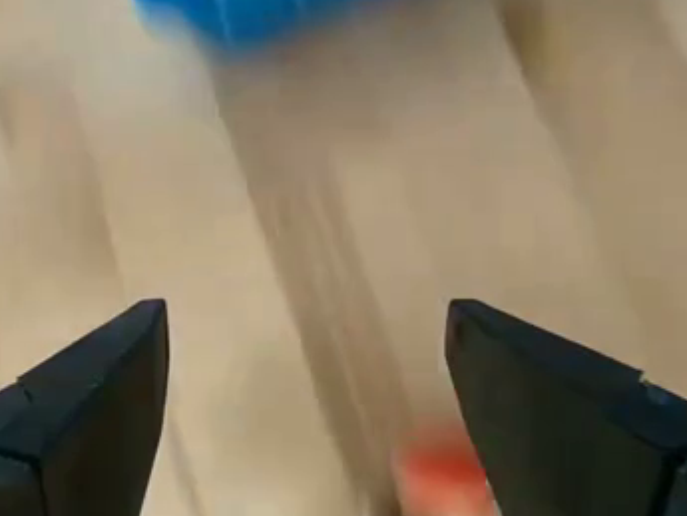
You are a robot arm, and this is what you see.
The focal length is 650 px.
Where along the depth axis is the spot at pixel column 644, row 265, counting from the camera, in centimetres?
19.6 centimetres
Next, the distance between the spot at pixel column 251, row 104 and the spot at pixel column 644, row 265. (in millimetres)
125 millimetres
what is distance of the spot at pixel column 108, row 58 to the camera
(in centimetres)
20.7 centimetres
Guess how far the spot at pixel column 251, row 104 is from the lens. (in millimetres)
204 millimetres
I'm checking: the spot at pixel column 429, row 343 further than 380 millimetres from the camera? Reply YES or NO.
NO
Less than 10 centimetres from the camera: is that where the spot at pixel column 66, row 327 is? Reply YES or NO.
NO
